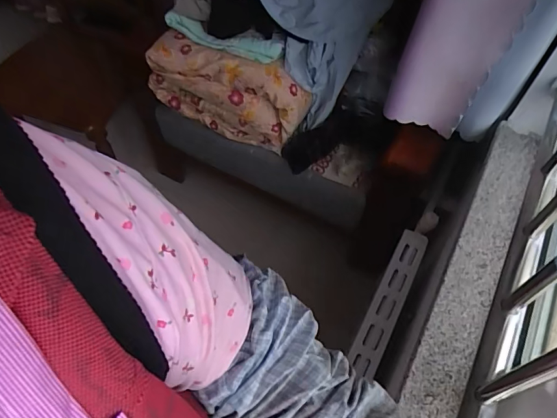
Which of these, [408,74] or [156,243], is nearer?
[156,243]

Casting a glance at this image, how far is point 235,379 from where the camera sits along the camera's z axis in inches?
11.80

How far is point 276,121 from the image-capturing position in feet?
3.55

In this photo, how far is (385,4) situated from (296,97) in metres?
0.29

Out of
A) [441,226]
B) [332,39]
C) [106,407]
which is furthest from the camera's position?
[441,226]

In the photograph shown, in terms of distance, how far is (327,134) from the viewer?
1158mm

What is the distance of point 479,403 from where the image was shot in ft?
1.62

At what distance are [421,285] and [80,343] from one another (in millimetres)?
972

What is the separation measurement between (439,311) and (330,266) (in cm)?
82.6

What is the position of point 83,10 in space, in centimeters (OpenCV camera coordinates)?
(-62.0, -63.3, 137.8)

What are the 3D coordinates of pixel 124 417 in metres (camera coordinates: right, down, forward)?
(-0.066, 0.089, 0.184)

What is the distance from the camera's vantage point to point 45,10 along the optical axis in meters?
1.81

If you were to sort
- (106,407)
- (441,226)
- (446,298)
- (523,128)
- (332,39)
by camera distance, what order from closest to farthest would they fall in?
(106,407) < (446,298) < (523,128) < (332,39) < (441,226)

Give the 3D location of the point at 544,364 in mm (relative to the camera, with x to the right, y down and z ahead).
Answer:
(236, 138, 384)

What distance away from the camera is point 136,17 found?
132.1 cm

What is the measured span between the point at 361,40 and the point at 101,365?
990mm

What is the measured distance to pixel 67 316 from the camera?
17.3cm

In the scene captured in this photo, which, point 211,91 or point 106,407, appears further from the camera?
point 211,91

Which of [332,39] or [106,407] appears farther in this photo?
[332,39]

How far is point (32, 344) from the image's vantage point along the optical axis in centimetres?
16.0

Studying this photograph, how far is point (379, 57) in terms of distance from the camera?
1081mm

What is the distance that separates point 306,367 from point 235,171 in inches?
39.37

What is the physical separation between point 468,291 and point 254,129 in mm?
658
